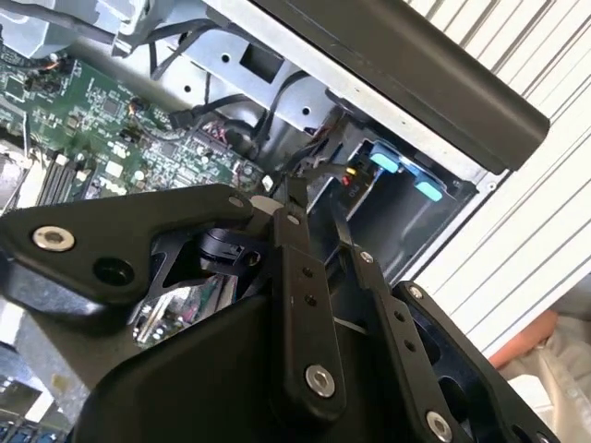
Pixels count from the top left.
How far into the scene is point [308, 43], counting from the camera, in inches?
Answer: Roughly 6.4 inches from the viewpoint.
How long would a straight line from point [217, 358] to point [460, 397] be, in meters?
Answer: Around 0.065 meters.
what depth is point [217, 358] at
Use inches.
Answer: 2.6 inches, roughly.
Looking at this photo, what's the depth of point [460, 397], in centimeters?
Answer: It's 9.2 centimeters away.
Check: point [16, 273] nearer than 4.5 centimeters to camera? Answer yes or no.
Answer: no
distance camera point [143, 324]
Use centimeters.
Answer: 40.4 centimeters, roughly.
